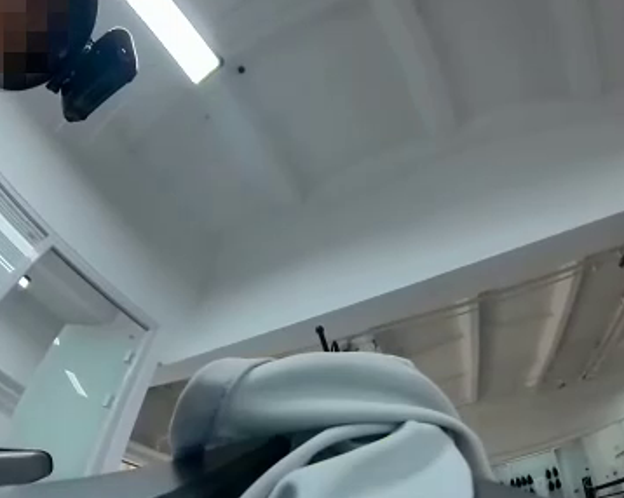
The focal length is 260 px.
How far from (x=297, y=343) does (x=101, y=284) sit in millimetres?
1388

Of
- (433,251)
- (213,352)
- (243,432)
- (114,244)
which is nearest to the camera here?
(243,432)

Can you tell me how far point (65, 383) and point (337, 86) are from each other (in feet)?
9.370

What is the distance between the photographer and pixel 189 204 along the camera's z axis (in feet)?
8.216

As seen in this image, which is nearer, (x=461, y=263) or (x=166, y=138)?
(x=461, y=263)

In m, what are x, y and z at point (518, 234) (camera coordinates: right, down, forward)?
(0.941, -0.106, 1.062)

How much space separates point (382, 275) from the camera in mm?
1282

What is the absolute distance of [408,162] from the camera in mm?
2148

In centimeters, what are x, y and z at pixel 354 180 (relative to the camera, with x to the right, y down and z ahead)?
(37.4, -61.0, 234.5)

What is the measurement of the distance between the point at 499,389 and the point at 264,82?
623.0 centimetres

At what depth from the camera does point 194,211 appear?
255.1 cm

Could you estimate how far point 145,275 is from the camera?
71.99 inches

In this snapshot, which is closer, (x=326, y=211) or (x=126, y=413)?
(x=126, y=413)

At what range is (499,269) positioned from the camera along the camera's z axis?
3.455ft

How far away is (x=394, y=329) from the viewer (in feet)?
11.565

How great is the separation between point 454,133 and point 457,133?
40 millimetres

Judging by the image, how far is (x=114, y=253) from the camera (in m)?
1.676

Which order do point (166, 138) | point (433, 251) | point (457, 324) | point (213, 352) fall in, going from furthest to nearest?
point (457, 324) > point (166, 138) > point (213, 352) > point (433, 251)

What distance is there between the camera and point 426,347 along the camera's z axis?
12.251 feet

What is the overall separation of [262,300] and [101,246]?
1.258 m

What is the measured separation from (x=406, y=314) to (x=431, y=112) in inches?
72.07

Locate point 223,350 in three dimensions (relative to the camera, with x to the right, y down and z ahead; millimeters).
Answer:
(-533, 601, 1445)

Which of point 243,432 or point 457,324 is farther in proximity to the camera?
point 457,324
